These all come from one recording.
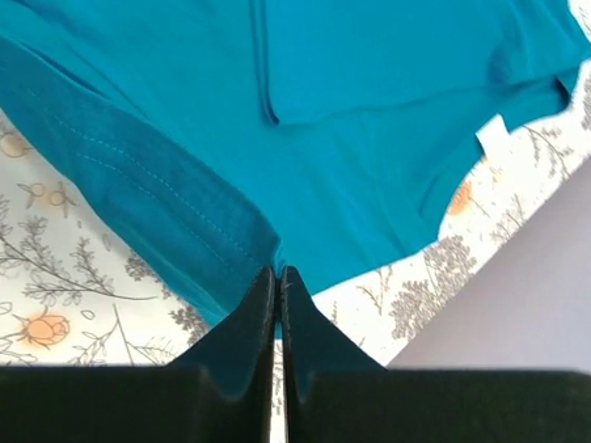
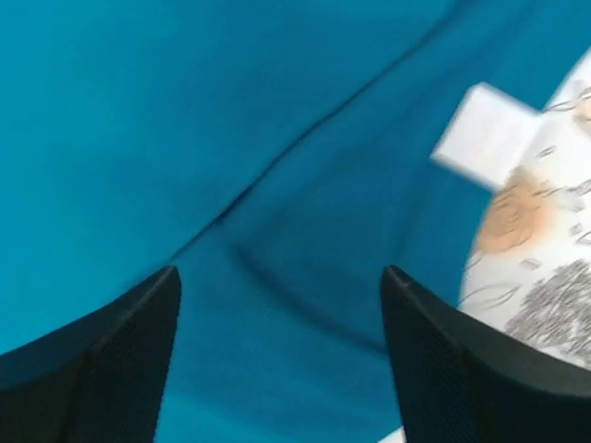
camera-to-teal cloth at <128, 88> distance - 16.1cm.
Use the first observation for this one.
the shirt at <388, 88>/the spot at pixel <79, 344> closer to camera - The spot at pixel <79, 344>.
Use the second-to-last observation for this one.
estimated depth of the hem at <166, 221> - 16.0cm.
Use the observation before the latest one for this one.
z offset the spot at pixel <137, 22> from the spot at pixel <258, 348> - 14.1cm.
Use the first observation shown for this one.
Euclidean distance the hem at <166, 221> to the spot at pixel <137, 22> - 11.8cm.
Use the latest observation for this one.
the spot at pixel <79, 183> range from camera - 17.0cm.
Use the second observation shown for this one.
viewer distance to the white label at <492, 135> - 16.2cm.
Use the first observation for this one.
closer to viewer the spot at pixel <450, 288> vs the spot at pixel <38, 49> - The spot at pixel <38, 49>.
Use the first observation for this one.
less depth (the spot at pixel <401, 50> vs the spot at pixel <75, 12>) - The spot at pixel <75, 12>.
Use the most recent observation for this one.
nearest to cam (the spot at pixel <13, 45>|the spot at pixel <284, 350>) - The spot at pixel <13, 45>.
